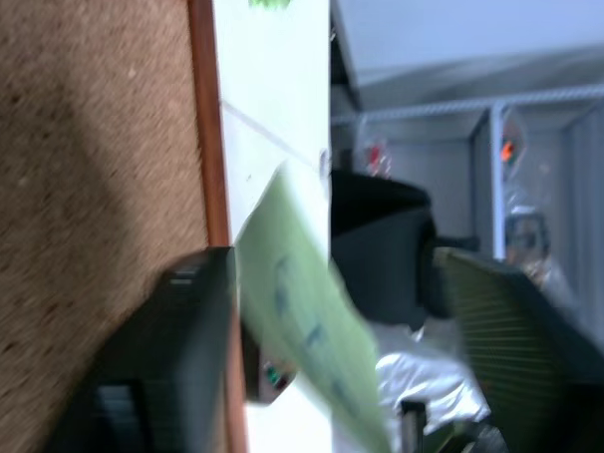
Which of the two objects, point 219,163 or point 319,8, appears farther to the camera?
point 319,8

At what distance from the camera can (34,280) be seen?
0.094 m

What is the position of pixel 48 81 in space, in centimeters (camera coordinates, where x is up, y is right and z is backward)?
(3.7, -6.5, -9.9)

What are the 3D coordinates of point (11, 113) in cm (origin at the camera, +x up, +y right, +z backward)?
(2.6, -6.8, -9.0)

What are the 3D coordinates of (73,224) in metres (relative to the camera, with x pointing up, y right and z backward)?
(0.001, -0.063, -0.106)

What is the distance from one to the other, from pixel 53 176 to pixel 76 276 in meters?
0.028

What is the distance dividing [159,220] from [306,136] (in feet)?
0.892

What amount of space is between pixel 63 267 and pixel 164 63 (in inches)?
3.54

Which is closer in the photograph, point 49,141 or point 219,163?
point 49,141

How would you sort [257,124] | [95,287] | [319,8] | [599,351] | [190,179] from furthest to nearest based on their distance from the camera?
[319,8] → [257,124] → [190,179] → [95,287] → [599,351]

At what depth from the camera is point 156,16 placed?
145 mm

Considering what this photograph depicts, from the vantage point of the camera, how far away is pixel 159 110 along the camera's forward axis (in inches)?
5.84

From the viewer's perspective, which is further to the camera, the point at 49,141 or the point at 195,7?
the point at 195,7

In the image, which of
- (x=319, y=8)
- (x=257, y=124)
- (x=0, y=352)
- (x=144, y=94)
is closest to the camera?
(x=0, y=352)

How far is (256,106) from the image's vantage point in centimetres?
27.5

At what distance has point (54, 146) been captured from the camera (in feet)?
0.330

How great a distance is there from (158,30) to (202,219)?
3.07 inches

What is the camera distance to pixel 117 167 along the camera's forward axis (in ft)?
0.402

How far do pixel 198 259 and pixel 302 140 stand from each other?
1.031 ft

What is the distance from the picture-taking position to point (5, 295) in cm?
8.8

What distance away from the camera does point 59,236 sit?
0.102 metres

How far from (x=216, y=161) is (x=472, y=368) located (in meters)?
0.139

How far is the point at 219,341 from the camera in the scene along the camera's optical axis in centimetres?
7.9
